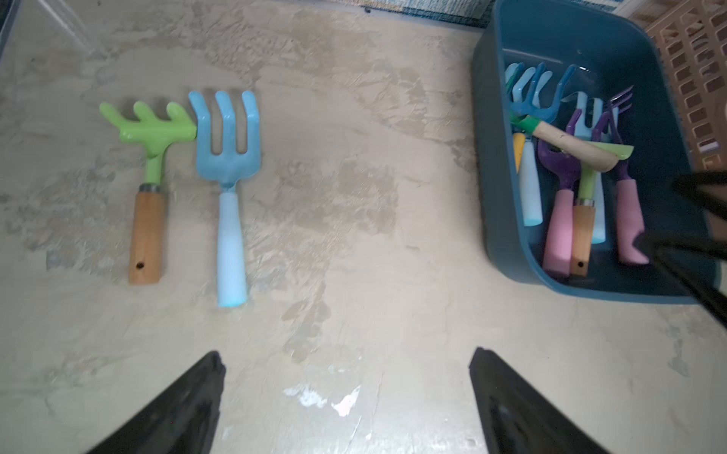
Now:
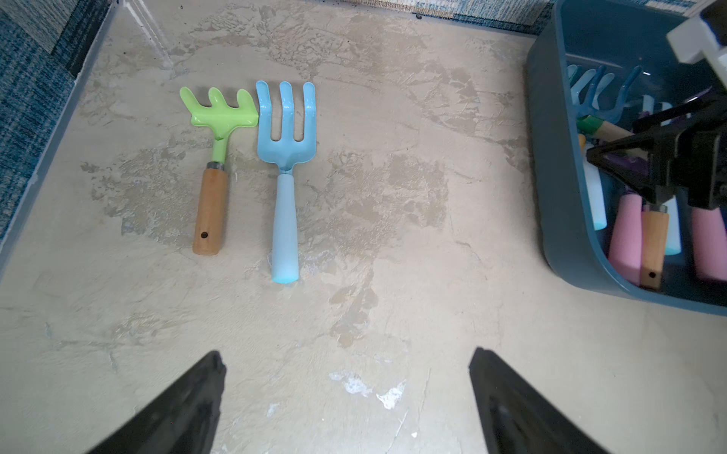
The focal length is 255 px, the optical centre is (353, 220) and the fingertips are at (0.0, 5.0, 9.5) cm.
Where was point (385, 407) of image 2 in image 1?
[340, 415]
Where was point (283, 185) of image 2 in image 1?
[226, 204]
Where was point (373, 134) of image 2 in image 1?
[321, 141]
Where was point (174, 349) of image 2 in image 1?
[117, 386]
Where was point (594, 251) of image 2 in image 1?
[523, 251]
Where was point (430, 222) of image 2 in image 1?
[381, 229]
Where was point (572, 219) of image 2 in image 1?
[508, 220]
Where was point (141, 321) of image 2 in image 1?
[78, 361]
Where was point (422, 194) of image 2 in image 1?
[372, 201]
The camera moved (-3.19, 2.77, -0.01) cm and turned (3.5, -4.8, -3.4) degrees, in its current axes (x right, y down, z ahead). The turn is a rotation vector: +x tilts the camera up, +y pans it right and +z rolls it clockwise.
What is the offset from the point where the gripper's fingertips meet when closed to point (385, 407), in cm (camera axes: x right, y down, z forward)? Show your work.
Match in image 1: (340, 415)
Lens distortion: small
Corrected for the turn = (340, 415) rotated by (-3.5, 4.8, 3.4) degrees = (349, 440)
Disparity in x = 349 - 385 = -36 px
Pixels from centre = 349 - 353 = -4 px
Depth = (focal length * move right - pixels from centre * move ahead) / disparity = (255 * (-3.19) - (-4) * (-0.01)) / (-36) = (-813.45 - 0.04) / (-36) = -813.49 / (-36) = 22.6 cm
Right of the camera ~ 2.9 cm
Down from the camera ~ 15.6 cm
Offset = (right, down, depth) - fingertips = (2.9, 15.6, 22.6) - (0.0, 5.0, 9.5) = (2.9, 10.6, 13.1) cm
Between the fingers? no
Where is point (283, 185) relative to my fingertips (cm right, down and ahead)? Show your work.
Match in image 1: (226, 204)
Lens distortion: small
Corrected for the turn = (226, 204) rotated by (-3.5, 4.8, 3.4) degrees = (253, 213)
Disparity in x = 253 - 283 = -30 px
Pixels from centre = 253 - 353 = -100 px
Depth = (focal length * move right - pixels from centre * move ahead) / disparity = (255 * (-3.19) - (-100) * (-0.01)) / (-30) = (-813.45 - 1) / (-30) = -814.45 / (-30) = 27.1 cm
Right of the camera ~ -7.5 cm
Down from the camera ~ -3.5 cm
Offset = (right, down, depth) - fingertips = (-7.5, -3.5, 27.1) - (0.0, 5.0, 9.5) = (-7.5, -8.5, 17.6) cm
Between the fingers? no
